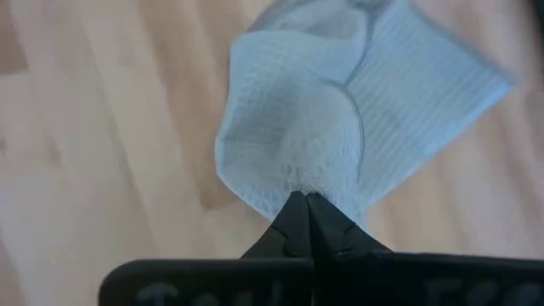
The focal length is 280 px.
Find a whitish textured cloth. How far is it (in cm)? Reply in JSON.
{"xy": [359, 87], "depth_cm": 24.4}
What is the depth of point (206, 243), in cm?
22.2
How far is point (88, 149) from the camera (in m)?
0.209
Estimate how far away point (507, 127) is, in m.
0.291
